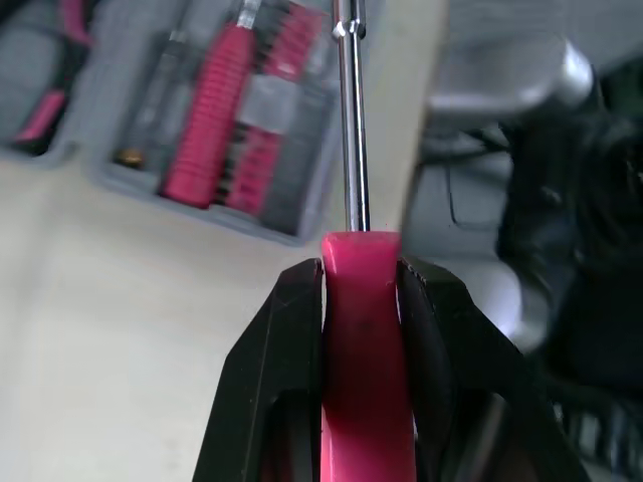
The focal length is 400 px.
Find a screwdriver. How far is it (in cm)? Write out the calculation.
Location: (195, 171)
Opposite edges: (195, 93), (236, 106)
Apparent span = √((236 − 195)² + (106 − 93)²) = 43 px
Physical span ≈ 2.2 cm
Distance from the camera = focal length × physical span ÷ apparent span = 400 × 2.2 ÷ 43 = 20.5 cm
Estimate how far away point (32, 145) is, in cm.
18.6
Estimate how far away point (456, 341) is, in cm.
6.3
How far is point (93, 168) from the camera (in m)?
0.188
